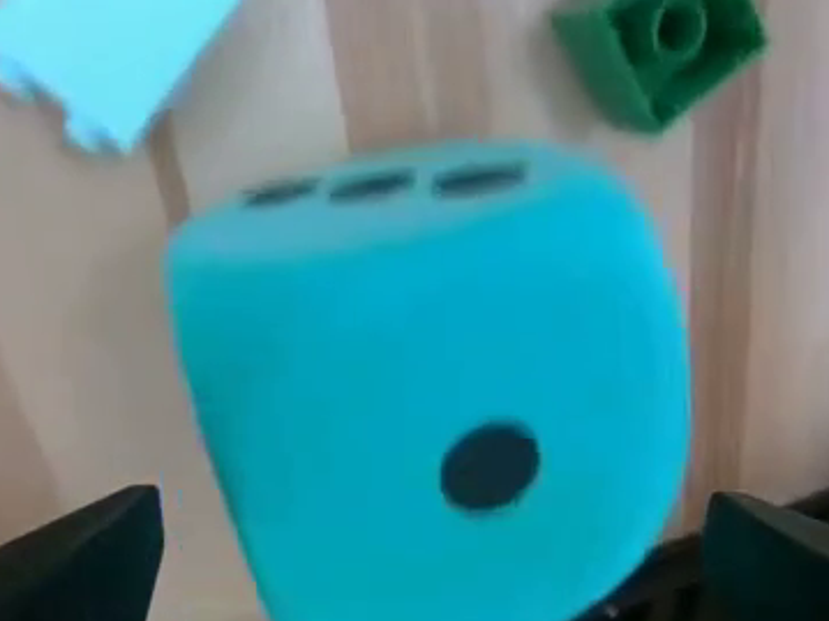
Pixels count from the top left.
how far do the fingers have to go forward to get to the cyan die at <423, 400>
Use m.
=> 0.007 m.
